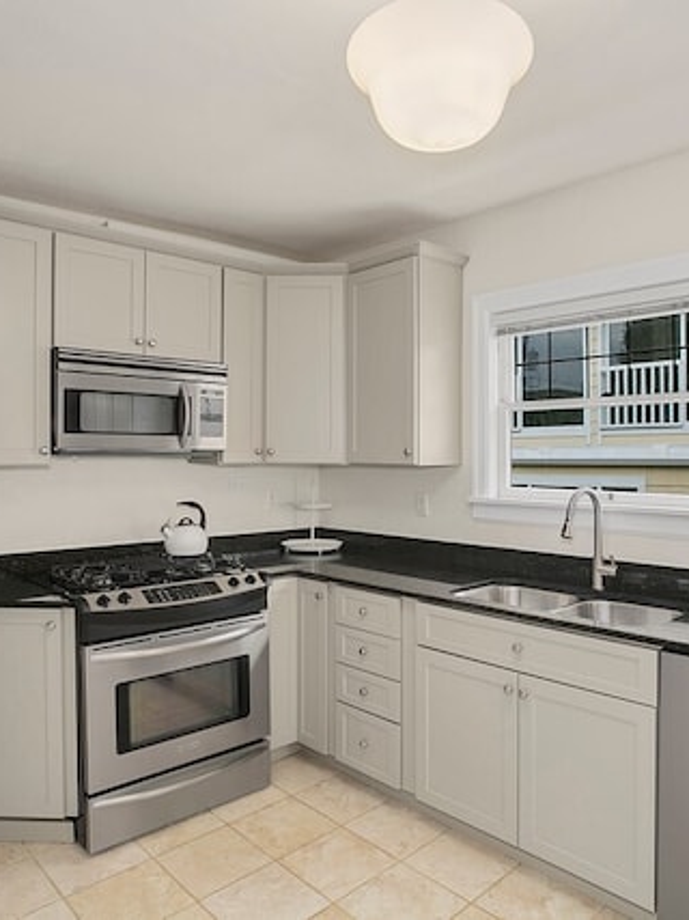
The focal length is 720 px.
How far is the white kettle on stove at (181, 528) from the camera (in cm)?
335.4
